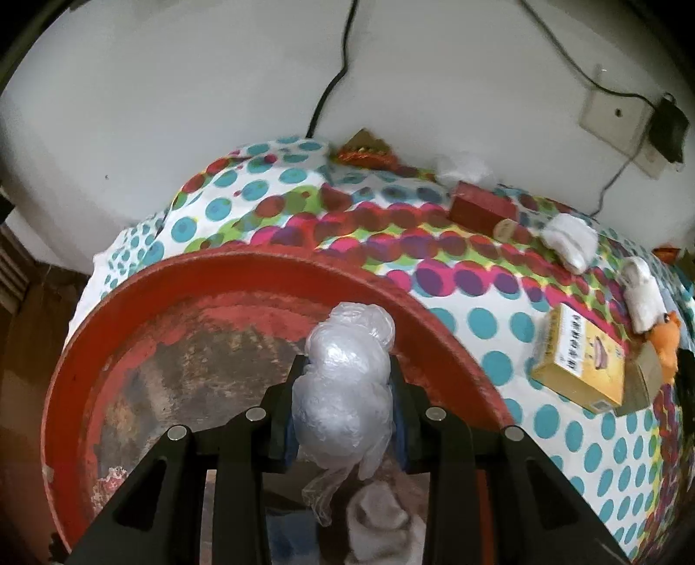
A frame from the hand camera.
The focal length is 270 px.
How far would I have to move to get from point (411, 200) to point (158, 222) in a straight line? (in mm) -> 434 millimeters
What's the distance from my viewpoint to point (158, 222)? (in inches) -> 15.3 inches
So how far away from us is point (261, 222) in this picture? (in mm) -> 201 millimeters
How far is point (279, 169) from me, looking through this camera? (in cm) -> 22.4 centimeters
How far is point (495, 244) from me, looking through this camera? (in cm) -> 21.1 centimeters
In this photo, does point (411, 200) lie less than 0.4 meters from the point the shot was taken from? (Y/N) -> Y
